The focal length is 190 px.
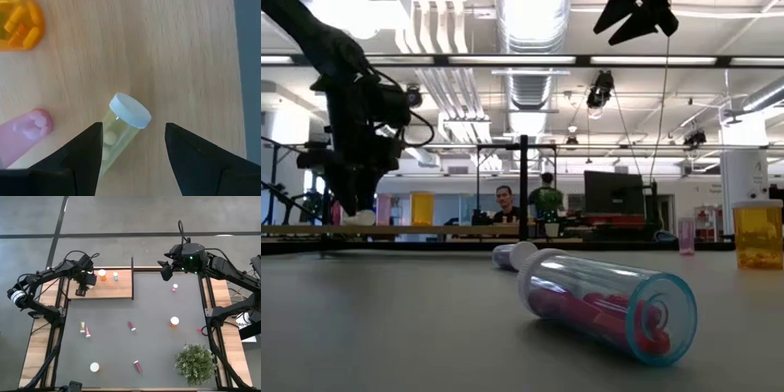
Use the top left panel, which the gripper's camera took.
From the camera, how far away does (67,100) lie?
5.31 inches

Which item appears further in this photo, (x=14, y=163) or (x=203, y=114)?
(x=14, y=163)

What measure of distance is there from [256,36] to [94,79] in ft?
0.40

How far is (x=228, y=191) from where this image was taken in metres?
0.06

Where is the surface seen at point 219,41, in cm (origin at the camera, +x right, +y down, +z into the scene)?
(5.4, -3.5, 11.8)

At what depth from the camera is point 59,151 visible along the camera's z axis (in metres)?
0.07

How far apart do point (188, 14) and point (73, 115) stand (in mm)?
102

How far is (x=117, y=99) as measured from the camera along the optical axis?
4.35 inches

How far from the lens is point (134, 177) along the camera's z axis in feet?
0.48

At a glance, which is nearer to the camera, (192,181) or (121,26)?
(192,181)

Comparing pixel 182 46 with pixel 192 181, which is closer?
pixel 192 181

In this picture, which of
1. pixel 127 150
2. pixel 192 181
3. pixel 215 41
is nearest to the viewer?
pixel 192 181

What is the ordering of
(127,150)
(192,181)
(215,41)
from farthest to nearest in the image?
(127,150)
(215,41)
(192,181)

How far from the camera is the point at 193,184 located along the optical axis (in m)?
0.08

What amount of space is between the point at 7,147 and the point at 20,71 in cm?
6.2

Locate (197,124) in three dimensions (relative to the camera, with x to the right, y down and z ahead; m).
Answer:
(0.045, 0.018, 0.132)

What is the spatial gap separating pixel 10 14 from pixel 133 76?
0.08m

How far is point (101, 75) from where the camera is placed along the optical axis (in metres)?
0.13

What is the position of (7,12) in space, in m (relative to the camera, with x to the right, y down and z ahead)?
(-0.073, -0.051, 0.107)

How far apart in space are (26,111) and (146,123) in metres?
0.09

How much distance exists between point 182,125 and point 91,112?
6.4cm

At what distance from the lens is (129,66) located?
12.6cm

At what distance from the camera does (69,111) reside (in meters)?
0.14
